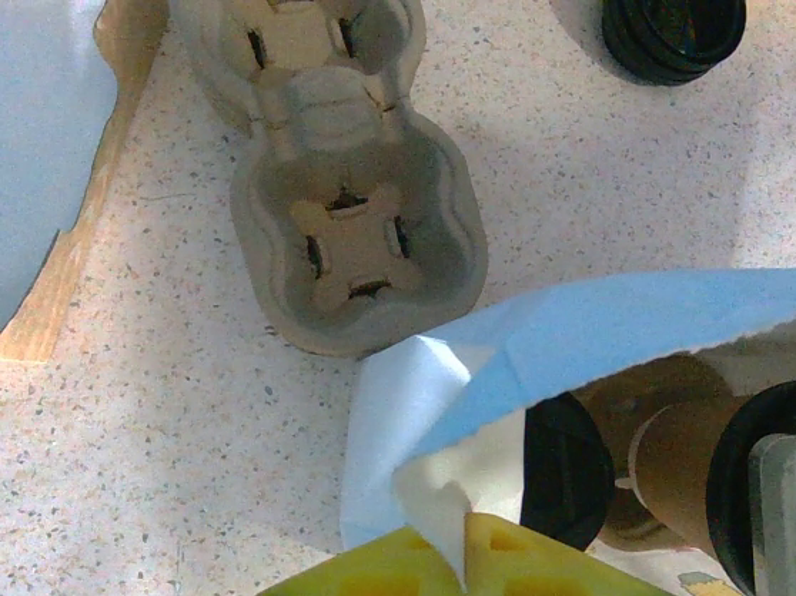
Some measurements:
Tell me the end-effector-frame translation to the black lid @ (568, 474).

You'd move 4.3 centimetres to the right, 7.9 centimetres down and 11.1 centimetres forward.

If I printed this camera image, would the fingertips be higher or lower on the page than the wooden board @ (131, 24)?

The fingertips are lower in the camera image.

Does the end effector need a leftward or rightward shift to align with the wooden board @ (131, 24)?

Pretty sure it's left.

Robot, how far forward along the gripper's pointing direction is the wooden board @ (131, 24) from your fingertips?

Something like 23.1 centimetres.

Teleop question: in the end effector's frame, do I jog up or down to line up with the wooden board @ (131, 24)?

Shift up.

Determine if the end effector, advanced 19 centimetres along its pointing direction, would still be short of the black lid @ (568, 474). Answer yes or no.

No

